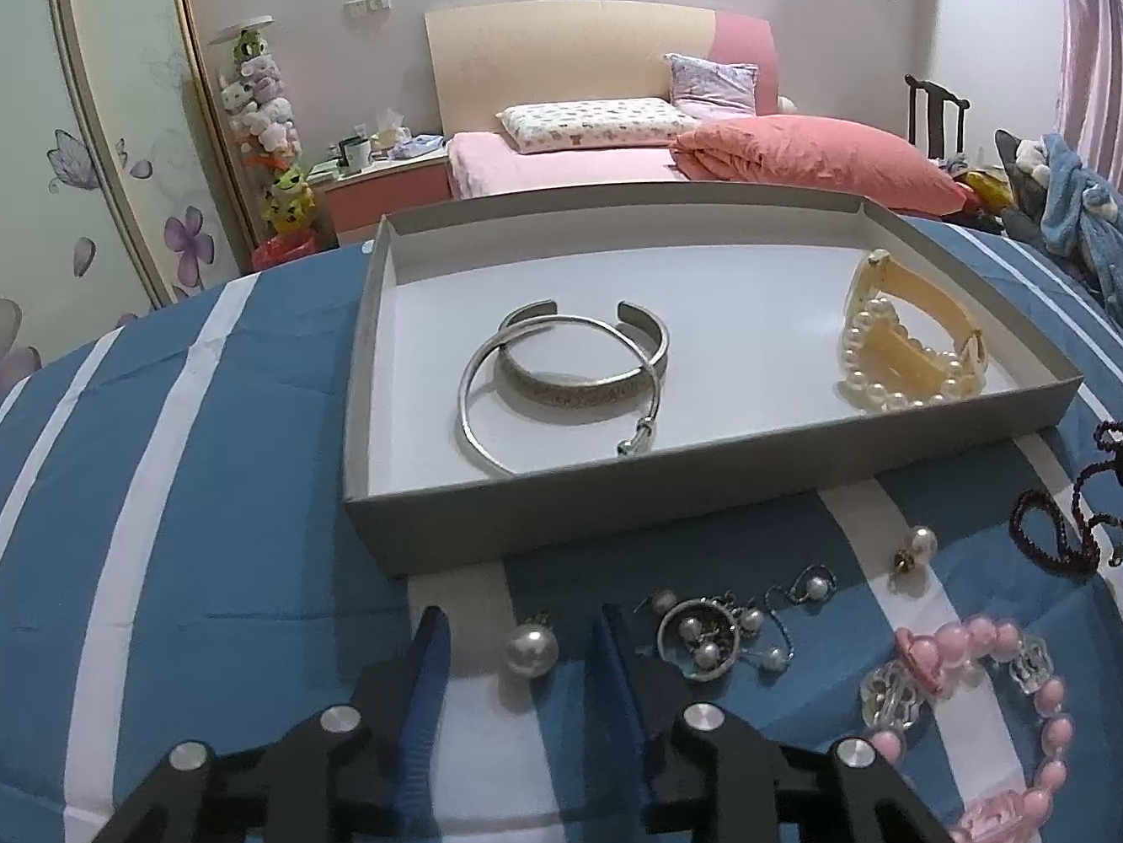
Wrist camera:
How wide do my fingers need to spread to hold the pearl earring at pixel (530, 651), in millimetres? Approx. 13mm
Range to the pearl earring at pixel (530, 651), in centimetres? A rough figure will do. Approx. 12cm
